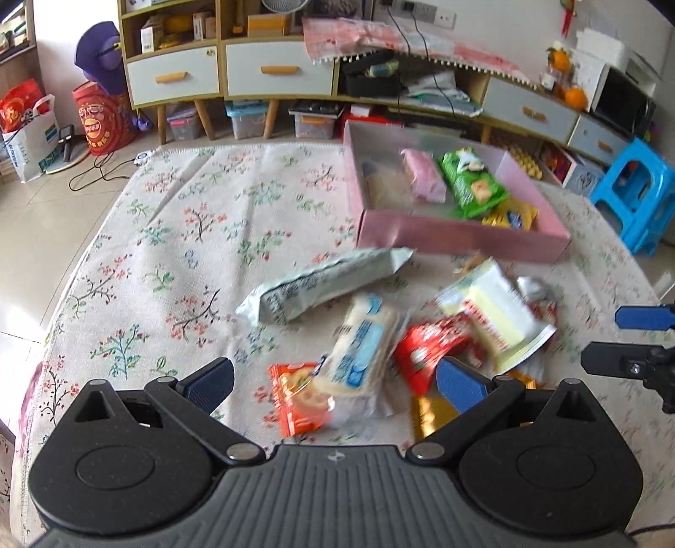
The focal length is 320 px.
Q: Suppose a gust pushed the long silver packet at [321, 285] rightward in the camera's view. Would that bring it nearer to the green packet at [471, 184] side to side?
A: yes
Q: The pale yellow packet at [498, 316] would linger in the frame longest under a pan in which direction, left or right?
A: right
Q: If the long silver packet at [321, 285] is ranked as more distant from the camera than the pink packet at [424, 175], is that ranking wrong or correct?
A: wrong
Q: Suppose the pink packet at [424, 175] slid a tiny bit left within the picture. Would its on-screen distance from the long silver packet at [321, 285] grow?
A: no
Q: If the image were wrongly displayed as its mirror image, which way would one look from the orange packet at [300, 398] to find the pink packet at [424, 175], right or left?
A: left
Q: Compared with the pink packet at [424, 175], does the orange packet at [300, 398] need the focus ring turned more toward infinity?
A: no
